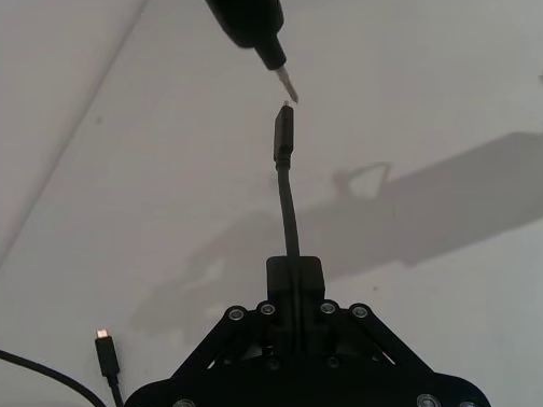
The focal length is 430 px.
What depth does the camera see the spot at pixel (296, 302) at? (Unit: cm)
15.1 cm.
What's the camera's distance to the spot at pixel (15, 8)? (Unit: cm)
43.5 cm.
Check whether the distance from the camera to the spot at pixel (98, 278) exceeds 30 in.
No.
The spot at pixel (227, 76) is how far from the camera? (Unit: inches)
17.2 in.
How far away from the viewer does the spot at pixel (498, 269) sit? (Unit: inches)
9.3 in.
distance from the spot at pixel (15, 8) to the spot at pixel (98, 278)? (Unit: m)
0.311 m.
